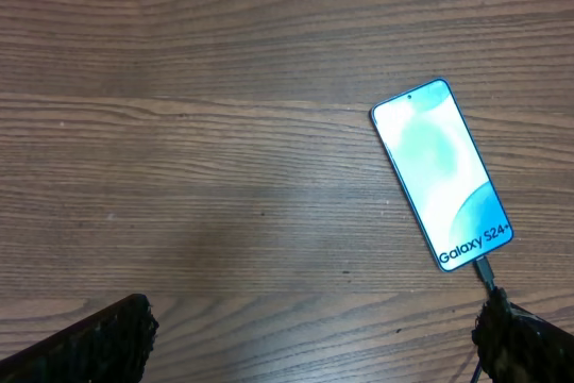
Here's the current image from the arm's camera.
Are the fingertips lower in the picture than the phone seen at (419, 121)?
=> Yes.
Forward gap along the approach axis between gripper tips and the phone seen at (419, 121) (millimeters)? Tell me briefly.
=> 223 mm forward.
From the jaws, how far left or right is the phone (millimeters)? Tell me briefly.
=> Probably 84 mm to the right.
